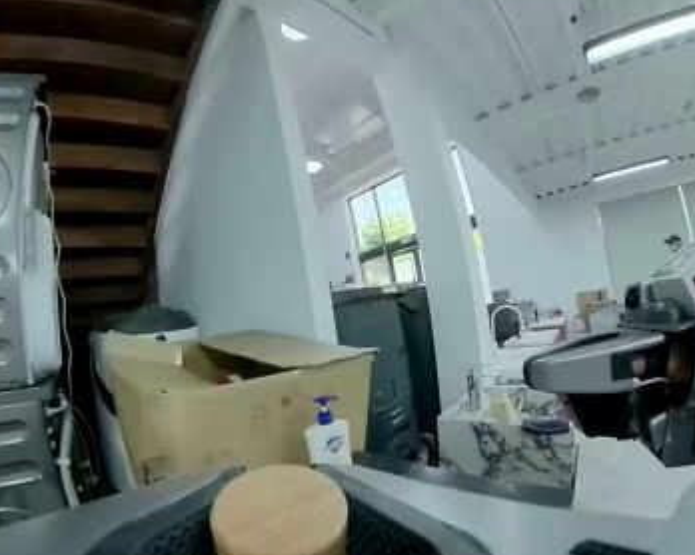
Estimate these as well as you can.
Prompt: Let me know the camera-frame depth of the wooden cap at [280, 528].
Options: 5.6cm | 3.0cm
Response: 5.6cm

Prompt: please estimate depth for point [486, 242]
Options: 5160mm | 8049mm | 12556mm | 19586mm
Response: 5160mm

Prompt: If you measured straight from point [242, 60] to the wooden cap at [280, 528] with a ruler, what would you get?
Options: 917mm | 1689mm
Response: 1689mm

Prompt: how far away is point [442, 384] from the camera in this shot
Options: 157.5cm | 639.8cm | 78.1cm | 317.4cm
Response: 157.5cm

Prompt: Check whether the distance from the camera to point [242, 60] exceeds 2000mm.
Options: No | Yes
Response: No

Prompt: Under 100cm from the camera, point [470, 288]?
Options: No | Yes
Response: No

